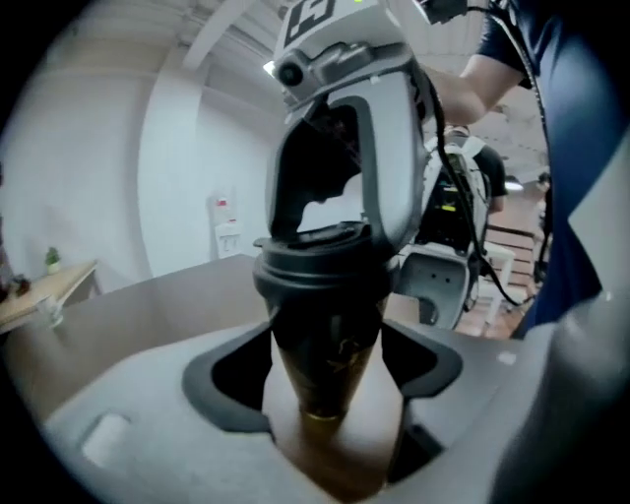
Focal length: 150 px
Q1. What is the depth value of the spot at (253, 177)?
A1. 1.812 meters from the camera.

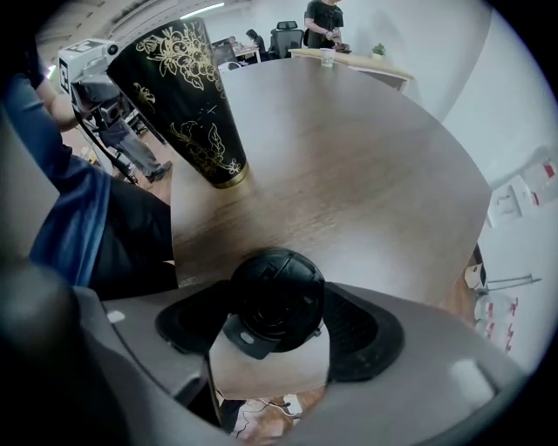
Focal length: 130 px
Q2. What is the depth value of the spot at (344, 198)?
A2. 0.144 meters from the camera.

